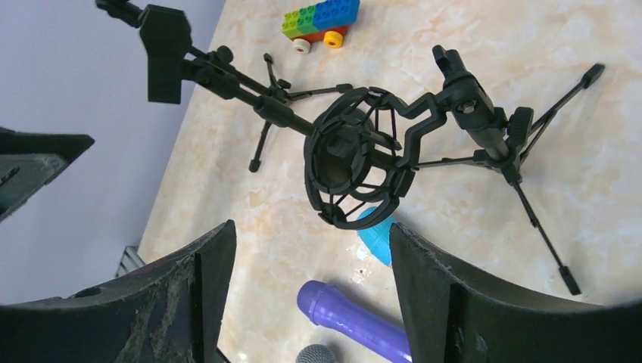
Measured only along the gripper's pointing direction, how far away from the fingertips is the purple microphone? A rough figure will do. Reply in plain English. About 0.04 m, forward only.
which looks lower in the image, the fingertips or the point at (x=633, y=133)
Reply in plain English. In the image, the fingertips appear lower than the point at (x=633, y=133).
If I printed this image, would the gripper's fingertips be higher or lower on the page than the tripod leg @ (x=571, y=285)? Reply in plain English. The gripper's fingertips are higher in the image.
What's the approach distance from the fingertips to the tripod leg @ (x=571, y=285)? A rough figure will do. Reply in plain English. Something like 0.03 m.
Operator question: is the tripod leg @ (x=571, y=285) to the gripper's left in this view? Nope
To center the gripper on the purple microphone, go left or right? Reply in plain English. My answer: right.
